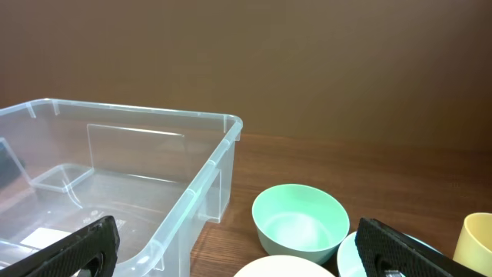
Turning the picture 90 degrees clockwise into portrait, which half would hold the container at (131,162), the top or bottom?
Top.
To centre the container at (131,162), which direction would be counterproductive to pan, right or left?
Right.
